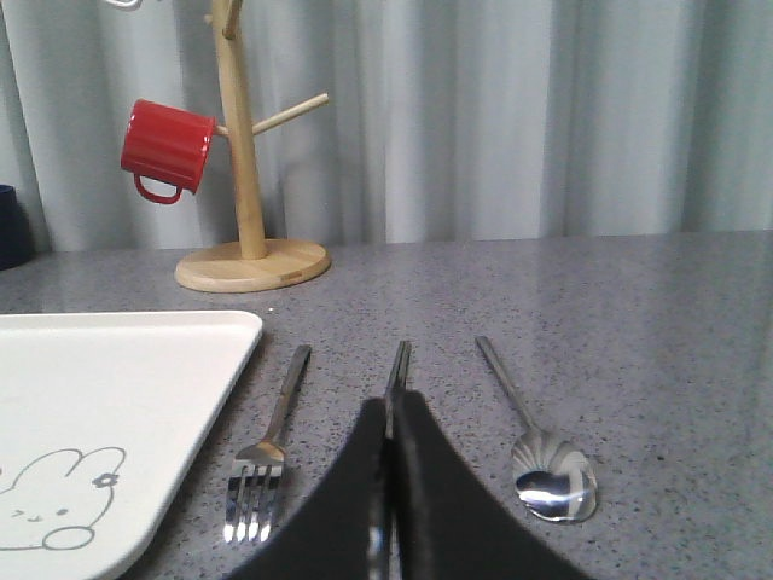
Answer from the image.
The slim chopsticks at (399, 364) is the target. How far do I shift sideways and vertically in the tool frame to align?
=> Right 0.6 centimeters, then down 11.8 centimeters.
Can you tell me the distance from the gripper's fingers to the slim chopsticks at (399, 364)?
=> 27.1 centimeters.
